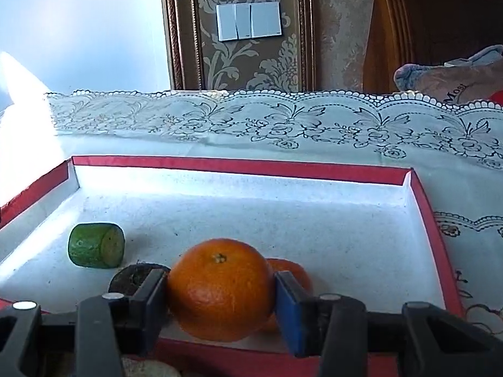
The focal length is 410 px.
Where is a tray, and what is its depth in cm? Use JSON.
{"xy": [360, 229], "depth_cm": 28.9}
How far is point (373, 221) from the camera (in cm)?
29.4
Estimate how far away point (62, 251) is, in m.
0.296
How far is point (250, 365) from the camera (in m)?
0.168
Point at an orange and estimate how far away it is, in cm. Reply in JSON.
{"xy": [221, 283], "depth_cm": 12.7}
